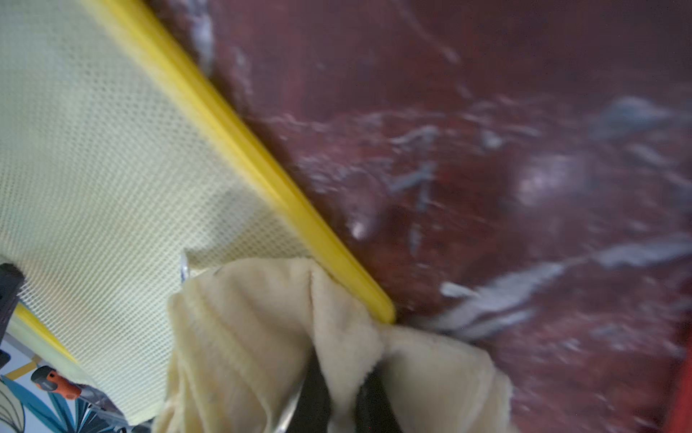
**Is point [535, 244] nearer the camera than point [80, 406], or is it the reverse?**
point [535, 244]

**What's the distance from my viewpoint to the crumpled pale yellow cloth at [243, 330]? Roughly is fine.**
roughly 3 inches

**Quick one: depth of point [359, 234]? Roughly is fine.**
roughly 3 inches

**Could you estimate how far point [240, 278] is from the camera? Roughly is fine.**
roughly 3 inches

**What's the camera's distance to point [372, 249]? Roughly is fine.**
roughly 3 inches

